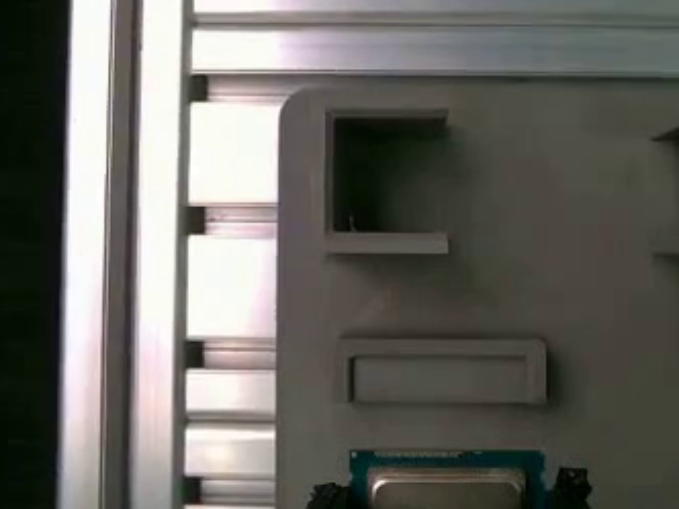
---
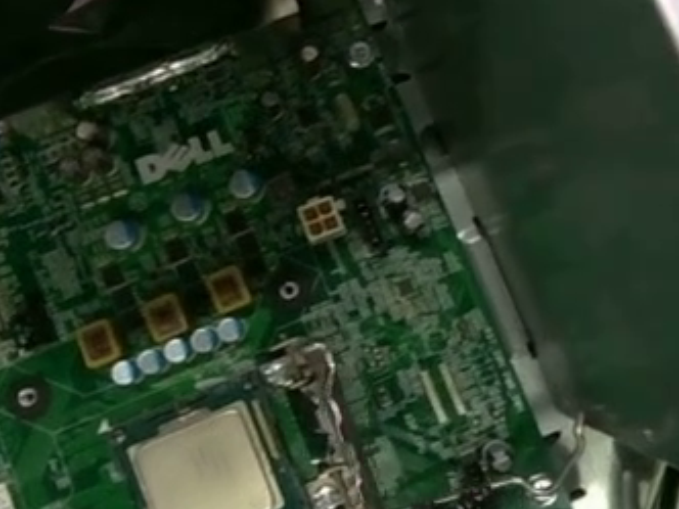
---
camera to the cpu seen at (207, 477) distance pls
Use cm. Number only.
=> 21.8
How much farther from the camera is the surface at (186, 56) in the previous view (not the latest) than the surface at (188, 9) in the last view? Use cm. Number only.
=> 7.7
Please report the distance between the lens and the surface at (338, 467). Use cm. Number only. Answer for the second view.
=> 22.2
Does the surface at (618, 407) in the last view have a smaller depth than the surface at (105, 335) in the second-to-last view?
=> Yes.
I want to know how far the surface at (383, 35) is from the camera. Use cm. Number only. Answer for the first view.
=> 24.2
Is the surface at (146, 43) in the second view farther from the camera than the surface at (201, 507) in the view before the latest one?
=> No.
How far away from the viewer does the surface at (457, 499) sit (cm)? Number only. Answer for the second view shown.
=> 22.4
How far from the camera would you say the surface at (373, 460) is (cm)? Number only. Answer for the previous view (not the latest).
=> 15.8
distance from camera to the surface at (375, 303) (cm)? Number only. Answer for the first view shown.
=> 23.6
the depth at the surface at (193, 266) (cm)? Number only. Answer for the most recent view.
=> 22.8
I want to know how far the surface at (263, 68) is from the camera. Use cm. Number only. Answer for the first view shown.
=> 24.6
